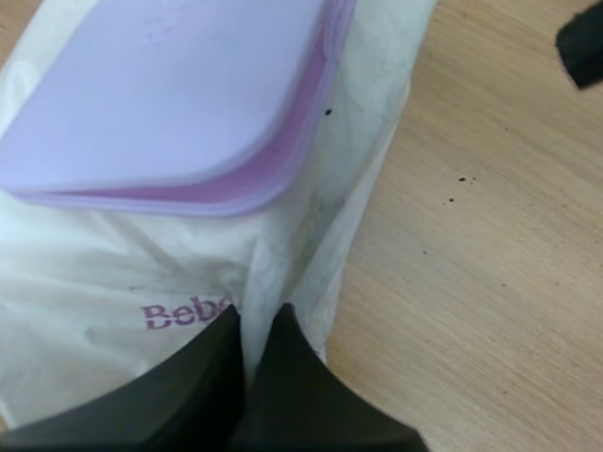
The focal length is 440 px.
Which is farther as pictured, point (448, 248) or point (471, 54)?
point (471, 54)

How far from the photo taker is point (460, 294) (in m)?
0.169

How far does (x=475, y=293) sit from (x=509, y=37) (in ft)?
0.515

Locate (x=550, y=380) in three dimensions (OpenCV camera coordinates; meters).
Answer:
(0.092, 0.057, 0.158)

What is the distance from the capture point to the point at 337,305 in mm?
160

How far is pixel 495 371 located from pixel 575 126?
138 millimetres

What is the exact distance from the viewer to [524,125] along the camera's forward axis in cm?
21.5

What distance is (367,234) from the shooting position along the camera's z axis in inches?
6.89

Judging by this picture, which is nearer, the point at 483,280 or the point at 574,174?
the point at 483,280

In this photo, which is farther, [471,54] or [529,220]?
[471,54]

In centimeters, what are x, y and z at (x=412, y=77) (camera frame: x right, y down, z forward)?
(5.5, -7.4, 21.8)

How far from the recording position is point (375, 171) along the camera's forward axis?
0.613ft

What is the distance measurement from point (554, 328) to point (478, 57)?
0.144 meters

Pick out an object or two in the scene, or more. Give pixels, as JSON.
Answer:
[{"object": "lid", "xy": [174, 84]}, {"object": "pack", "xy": [107, 297]}]

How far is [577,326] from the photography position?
16.9cm

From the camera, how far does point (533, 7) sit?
0.845 ft

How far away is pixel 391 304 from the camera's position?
163 mm
